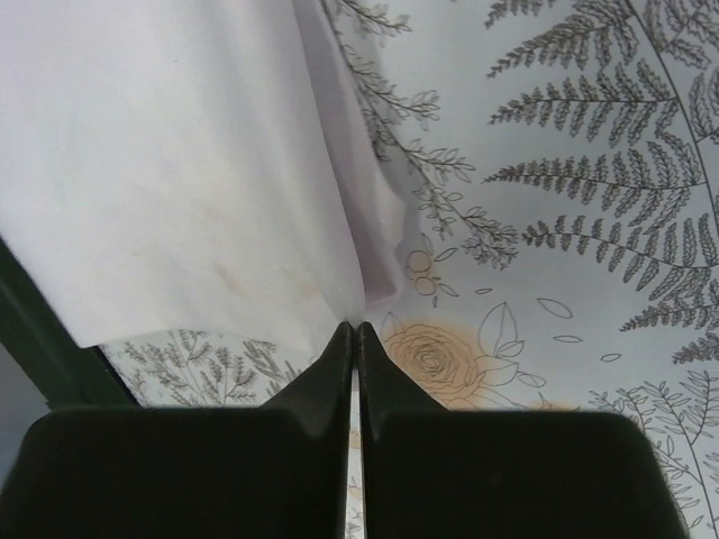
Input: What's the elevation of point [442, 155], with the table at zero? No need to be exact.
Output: 0 centimeters.
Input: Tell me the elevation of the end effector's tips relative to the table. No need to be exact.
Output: 3 centimeters.
